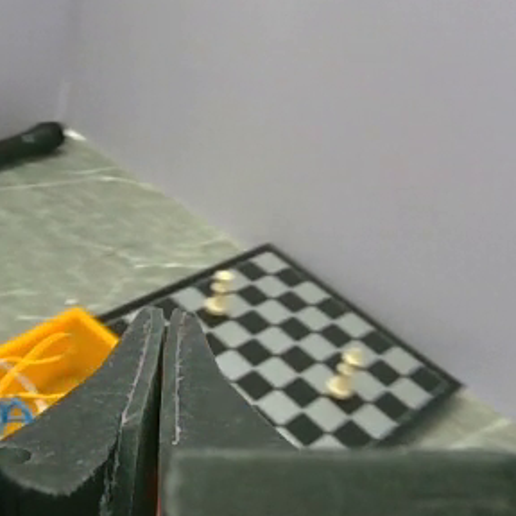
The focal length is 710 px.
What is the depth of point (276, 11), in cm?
85.7
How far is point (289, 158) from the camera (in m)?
0.91
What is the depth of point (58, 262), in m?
0.90
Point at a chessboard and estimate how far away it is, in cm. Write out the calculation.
Pixel: (283, 334)
Edges: (181, 281), (412, 425)
Size in pixels = sqrt((412 - 181)^2 + (425 - 281)^2) = 272 px
True size: about 31.4 cm
Distance from the camera = focal length * true size / size in pixels = 710 * 31.4 / 272 = 82.0 cm
